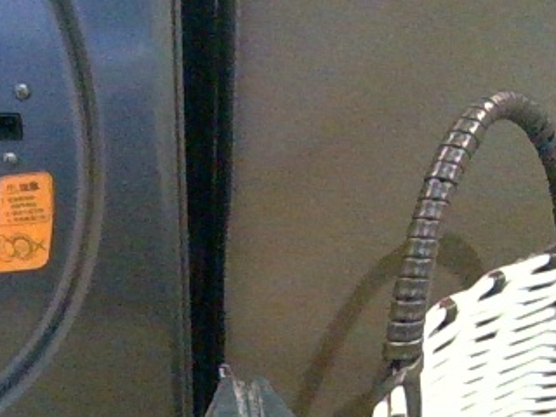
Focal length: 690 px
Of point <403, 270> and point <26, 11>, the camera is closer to point <403, 270>.
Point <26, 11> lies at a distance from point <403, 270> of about 20.6 centimeters.
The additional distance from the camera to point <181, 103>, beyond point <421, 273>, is 10.3 centimeters.
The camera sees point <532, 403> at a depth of 37.4 centimeters.
